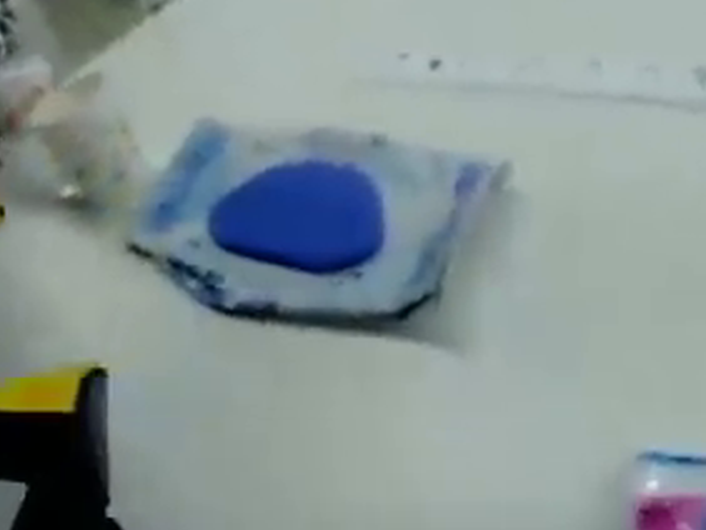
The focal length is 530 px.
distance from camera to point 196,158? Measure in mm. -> 336 millimetres
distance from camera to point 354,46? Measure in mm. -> 432 millimetres
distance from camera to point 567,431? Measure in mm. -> 183 millimetres
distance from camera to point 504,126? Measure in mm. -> 307 millimetres
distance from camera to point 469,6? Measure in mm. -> 433 millimetres
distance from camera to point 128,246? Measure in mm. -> 328 millimetres
